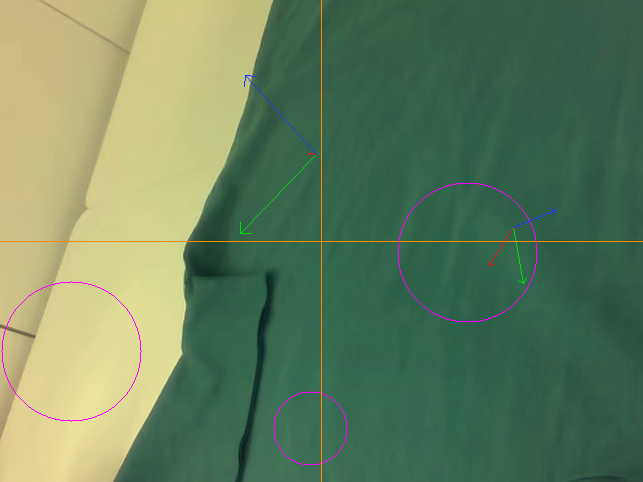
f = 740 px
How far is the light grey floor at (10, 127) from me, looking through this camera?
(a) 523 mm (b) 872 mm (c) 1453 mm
b
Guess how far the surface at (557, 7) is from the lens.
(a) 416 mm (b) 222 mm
a
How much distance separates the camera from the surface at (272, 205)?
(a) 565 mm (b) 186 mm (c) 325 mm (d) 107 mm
a
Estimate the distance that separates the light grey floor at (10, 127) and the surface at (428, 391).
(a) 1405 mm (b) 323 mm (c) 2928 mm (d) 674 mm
d
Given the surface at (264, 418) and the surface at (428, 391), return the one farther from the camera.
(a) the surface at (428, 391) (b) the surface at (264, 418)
b
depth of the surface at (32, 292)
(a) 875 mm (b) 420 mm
a
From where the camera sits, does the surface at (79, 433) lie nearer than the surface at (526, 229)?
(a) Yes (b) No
b
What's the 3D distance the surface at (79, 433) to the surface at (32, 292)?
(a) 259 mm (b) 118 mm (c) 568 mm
a
